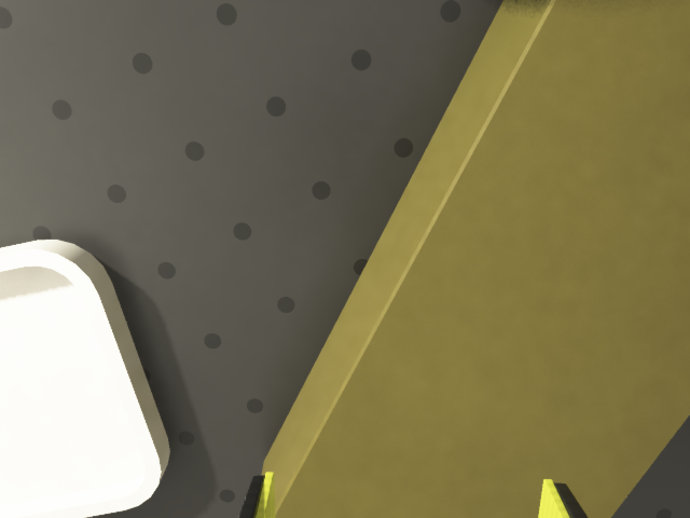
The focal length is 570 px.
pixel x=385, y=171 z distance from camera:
8 inches
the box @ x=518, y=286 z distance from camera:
6 inches
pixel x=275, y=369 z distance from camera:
8 inches
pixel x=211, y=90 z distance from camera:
7 inches
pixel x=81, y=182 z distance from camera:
8 inches
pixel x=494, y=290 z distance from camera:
6 inches
